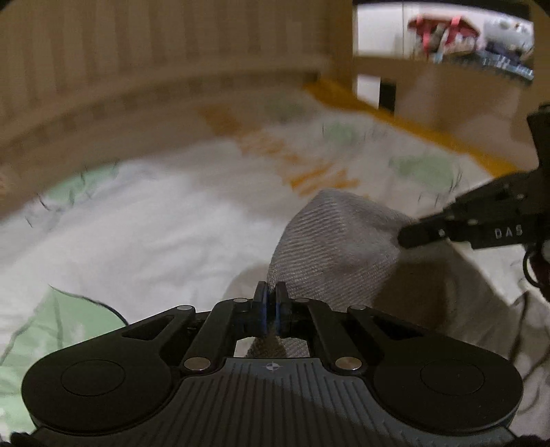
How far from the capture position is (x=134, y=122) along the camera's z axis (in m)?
0.706

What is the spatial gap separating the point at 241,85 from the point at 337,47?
0.461 m

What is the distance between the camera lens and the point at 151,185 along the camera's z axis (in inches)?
16.15

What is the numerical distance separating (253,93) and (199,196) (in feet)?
2.194

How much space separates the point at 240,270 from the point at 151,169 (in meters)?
0.328

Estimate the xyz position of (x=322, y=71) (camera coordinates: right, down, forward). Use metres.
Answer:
(0.219, -0.687, 0.934)

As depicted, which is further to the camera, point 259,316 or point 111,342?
point 259,316

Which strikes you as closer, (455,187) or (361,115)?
(455,187)

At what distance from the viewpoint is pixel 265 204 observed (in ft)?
1.208

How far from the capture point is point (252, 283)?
25.3 cm

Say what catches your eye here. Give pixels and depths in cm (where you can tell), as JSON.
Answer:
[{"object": "grey ribbed knit garment", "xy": [337, 248]}, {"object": "wooden slatted bed rail", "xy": [155, 86], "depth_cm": 71.7}]

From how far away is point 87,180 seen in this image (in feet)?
1.489

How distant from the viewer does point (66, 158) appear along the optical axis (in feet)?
1.896

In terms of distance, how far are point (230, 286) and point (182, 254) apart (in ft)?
0.272

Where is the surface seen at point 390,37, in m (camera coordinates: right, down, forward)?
(0.683, -1.109, 1.035)

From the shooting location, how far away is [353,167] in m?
0.447

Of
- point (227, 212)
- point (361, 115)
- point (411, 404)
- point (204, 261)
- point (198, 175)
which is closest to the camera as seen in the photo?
point (411, 404)

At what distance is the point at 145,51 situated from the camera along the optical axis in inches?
25.26
